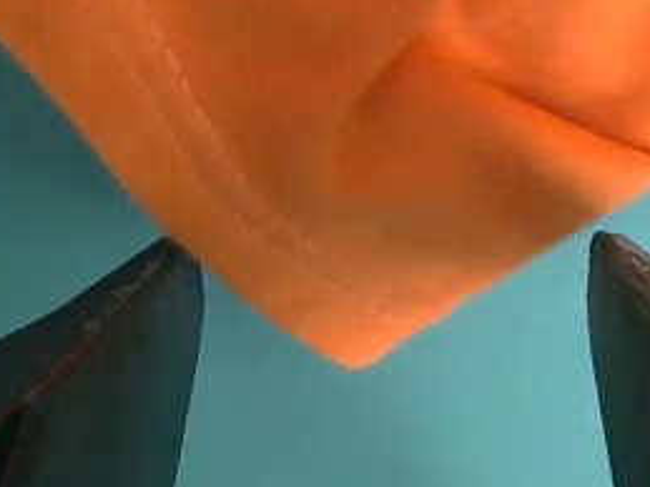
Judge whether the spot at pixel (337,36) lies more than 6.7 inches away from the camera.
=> no
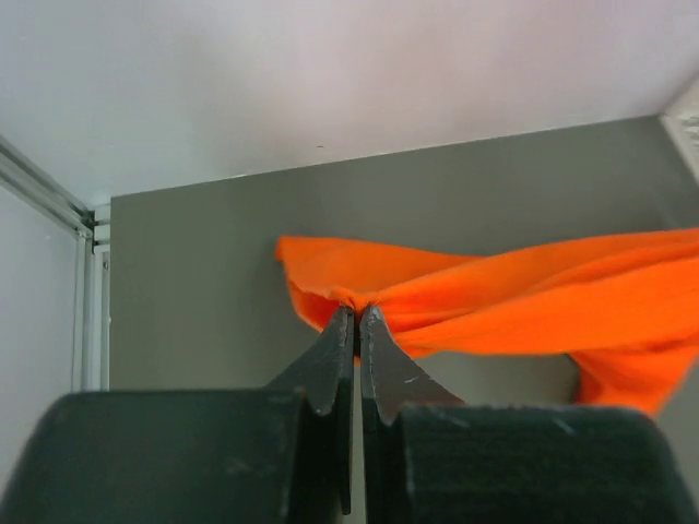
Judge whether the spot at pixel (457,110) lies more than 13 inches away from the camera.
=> yes
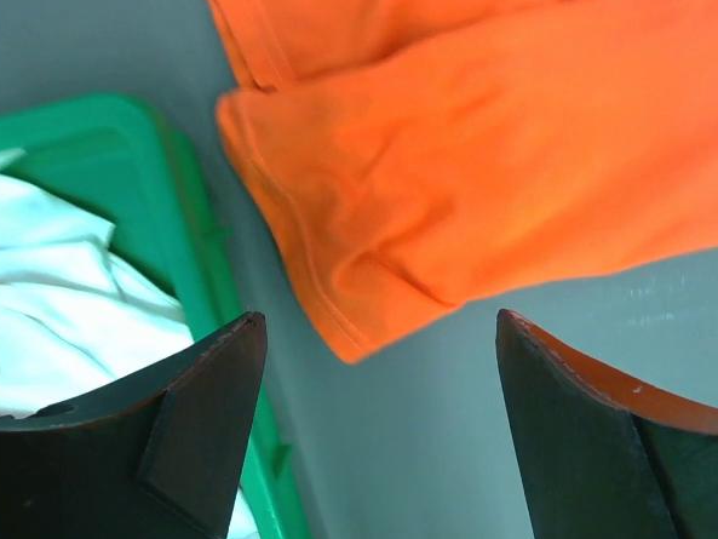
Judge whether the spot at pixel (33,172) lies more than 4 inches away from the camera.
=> yes
